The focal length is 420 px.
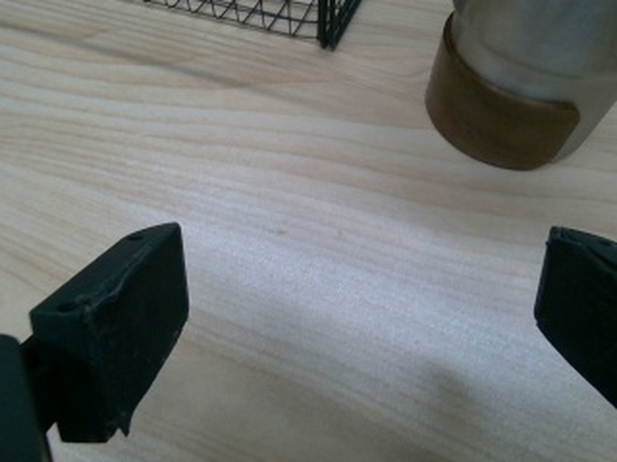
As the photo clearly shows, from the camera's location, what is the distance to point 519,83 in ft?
0.422

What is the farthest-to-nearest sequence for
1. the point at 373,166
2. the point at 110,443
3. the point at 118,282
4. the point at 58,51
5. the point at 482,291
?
the point at 58,51, the point at 373,166, the point at 482,291, the point at 110,443, the point at 118,282

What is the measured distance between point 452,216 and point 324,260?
1.91 inches

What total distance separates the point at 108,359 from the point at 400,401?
0.267 feet

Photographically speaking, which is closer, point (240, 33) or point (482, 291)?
point (482, 291)

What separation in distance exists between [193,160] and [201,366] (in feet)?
0.255

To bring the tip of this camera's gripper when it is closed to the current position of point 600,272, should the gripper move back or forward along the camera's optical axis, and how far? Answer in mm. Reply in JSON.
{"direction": "back", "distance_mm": 42}

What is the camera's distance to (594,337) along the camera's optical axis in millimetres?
72

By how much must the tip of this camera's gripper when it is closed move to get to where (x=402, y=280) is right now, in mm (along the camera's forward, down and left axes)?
(23, 9, -17)

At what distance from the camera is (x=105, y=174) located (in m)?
0.158

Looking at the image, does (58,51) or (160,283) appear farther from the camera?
(58,51)

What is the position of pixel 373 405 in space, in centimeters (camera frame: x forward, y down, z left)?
(11.5, 4.8, -1.8)

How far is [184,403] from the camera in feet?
0.383

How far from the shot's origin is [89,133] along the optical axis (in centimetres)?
16.9

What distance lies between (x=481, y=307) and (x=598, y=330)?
0.058 m

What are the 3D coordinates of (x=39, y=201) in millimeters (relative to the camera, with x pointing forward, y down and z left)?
(153, -11, 96)

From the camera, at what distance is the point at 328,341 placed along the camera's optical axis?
0.125 meters

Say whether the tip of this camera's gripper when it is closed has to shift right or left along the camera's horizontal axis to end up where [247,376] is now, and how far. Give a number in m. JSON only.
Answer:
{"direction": "left", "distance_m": 0.031}

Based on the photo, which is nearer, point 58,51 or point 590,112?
point 590,112

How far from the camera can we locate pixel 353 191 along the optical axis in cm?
15.3

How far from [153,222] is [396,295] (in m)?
0.086

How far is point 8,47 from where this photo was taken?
198 mm

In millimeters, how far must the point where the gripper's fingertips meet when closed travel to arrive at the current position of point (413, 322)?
33

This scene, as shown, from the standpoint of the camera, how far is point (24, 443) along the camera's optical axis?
0.147 ft

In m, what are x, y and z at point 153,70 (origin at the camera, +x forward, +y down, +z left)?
(0.189, -0.072, 0.069)

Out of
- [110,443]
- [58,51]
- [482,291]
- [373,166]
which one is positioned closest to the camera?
[110,443]
